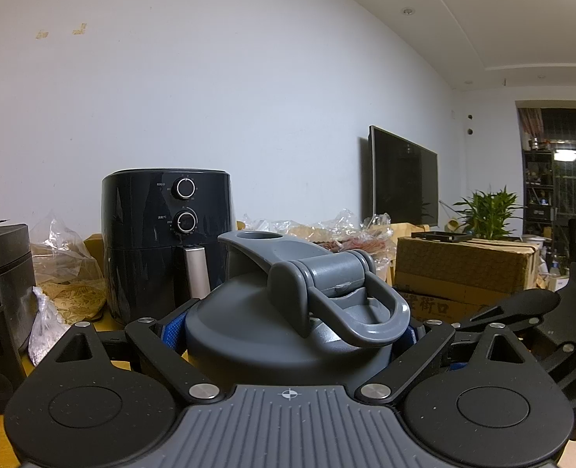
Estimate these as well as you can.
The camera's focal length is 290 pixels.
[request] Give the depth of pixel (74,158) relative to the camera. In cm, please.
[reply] around 67.5 cm
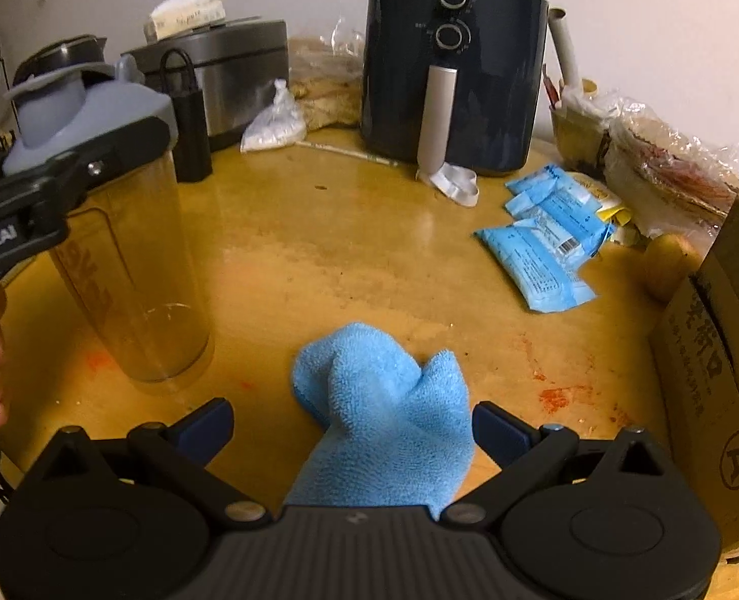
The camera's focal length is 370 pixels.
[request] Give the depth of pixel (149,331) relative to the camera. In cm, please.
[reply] around 19.0 cm
